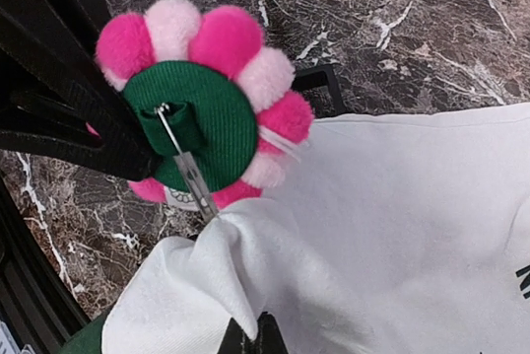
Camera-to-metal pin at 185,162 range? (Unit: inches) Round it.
Approximately 4 inches.
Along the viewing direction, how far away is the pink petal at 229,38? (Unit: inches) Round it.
Approximately 3 inches.
